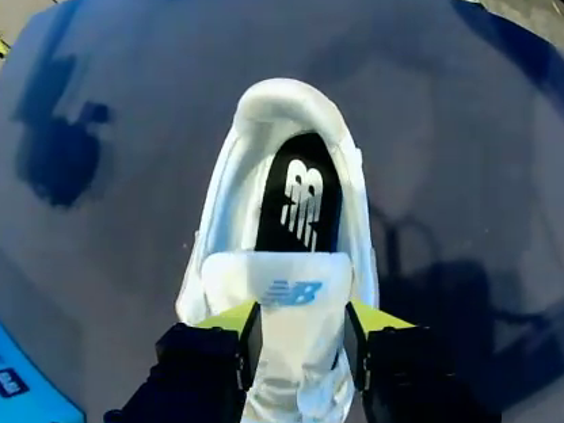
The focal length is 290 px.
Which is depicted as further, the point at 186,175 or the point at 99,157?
the point at 99,157

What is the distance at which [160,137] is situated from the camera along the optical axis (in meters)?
0.264

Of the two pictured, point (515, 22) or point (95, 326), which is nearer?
point (95, 326)

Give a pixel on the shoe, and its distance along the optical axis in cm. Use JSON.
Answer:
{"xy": [286, 396], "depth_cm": 12.2}

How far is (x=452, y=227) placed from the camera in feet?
0.688

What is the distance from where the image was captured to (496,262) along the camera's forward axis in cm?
19.8

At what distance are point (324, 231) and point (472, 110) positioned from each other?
0.624ft

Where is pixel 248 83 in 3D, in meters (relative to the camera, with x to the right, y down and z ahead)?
(-0.034, -0.123, 0.256)

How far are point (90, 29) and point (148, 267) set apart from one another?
0.407 meters

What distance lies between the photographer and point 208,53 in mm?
269

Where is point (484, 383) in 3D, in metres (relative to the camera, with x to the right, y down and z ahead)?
(0.185, 0.168, 0.183)

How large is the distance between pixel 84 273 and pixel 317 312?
0.278 m

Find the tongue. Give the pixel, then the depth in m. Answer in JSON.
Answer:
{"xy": [282, 285], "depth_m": 0.124}

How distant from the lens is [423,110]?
225 millimetres

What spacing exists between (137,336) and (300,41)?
340 mm

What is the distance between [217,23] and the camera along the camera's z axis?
0.274 meters

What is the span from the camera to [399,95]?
23.0cm

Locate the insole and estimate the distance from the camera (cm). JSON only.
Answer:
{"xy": [304, 193], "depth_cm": 18.9}

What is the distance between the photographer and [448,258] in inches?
8.16

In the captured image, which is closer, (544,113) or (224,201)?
(224,201)
